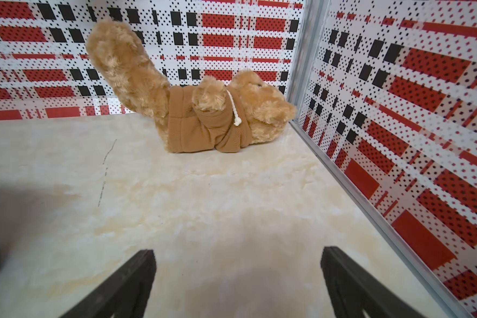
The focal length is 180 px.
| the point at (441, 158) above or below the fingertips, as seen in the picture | above |
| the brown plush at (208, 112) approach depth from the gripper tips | 7.0in |
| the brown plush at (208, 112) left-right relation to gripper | left |
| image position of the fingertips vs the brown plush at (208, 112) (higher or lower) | lower |
